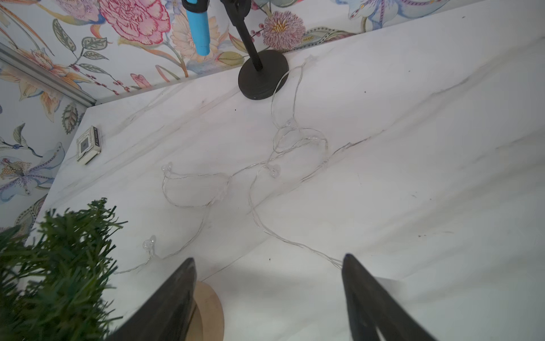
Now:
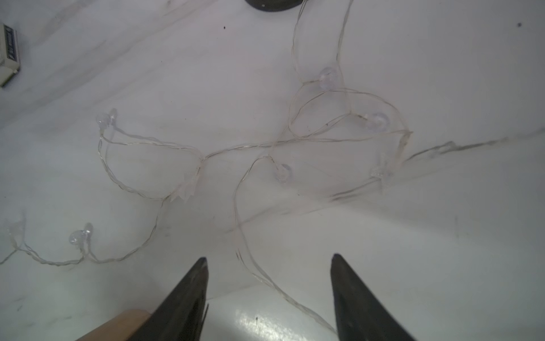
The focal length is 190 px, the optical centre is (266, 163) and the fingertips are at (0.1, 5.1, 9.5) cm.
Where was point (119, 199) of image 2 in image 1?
[175, 214]
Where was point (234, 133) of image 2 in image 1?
[245, 160]
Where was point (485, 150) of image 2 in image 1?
[365, 143]
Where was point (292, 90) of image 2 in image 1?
[273, 133]
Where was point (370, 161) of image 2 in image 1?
[316, 158]
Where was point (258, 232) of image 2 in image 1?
[265, 209]
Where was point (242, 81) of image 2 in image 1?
[247, 134]
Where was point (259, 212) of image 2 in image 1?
[264, 198]
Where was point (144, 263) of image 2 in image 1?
[195, 249]
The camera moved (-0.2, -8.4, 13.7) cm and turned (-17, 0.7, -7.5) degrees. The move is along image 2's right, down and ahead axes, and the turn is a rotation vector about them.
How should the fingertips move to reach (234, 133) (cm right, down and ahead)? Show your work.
Match in image 1: (245, 160)
Lens distortion: small, but non-square pixels can throw off triangulation
Depth by eye ≈ 19.3 cm
Right of the camera ≈ -3.2 cm
Down from the camera ≈ -2.8 cm
Offset = (right, down, depth) − fingertips = (-3.2, -2.8, 19.3) − (0.1, 5.1, 9.5) = (-3.3, -7.9, 9.8) cm
Between the fingers? no
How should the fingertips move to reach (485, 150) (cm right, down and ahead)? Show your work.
Match in image 1: (365, 143)
Lens distortion: small
With the camera's turn undone = (365, 143) rotated by (17, -0.7, 7.5) degrees = (374, 97)
Shift in x = 374 − 485 = -111 px
Pixels from centre = 374 − 266 = 108 px
Depth = (focal length × move right − pixels from centre × move ahead) ÷ shift = (190 × (-0.2) − 108 × 13.7) ÷ (-111) = (-38 − 1479.6) ÷ (-111) = -1517.6 ÷ (-111) = 13.7 cm
Right of the camera = (x − centre x) × depth ÷ focal length = (485 − 266) × 13.7 ÷ 190 = 15.8 cm
Down from the camera = (y − centre y) × depth ÷ focal length = (150 − 163) × 13.7 ÷ 190 = -0.9 cm
Offset = (right, down, depth) − fingertips = (15.8, -0.9, 13.7) − (0.1, 5.1, 9.5) = (15.7, -6.0, 4.2) cm
Between the fingers? no
